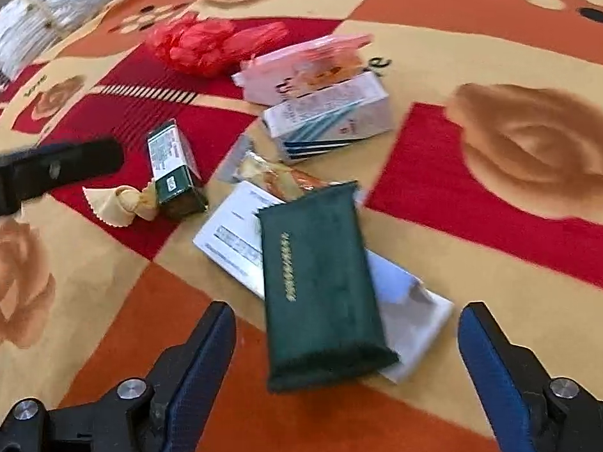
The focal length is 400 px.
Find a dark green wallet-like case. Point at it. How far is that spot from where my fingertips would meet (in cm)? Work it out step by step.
Where the fingertips would meet: pixel (344, 318), depth ≈ 12.9 cm
Dark green wallet-like case: pixel (322, 286), depth ≈ 15.0 cm
Ahead = object depth - fingertip depth = 15.0 - 12.9 = 2.1 cm
Right of the fingertips ≈ -0.8 cm
Down from the fingertips ≈ -0.7 cm
Total distance = √(ahead² + right² + down²) = √(2.1² + (-0.8)² + (-0.7)²) = 2.4 cm
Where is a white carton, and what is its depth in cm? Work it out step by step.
Location: (332, 119)
Edges: (273, 140), (387, 97)
Size in pixels = √((387 - 273)² + (140 - 97)²) = 122 px
Physical size ≈ 6.7 cm
Distance = focal length · physical size / size in pixels = 400 · 6.7 / 122 = 22.0 cm
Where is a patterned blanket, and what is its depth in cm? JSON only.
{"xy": [530, 171], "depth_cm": 19.6}
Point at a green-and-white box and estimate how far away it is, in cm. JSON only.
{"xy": [175, 171], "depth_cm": 22.1}
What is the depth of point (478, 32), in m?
0.277
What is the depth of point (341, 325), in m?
0.140
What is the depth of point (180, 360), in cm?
8.6
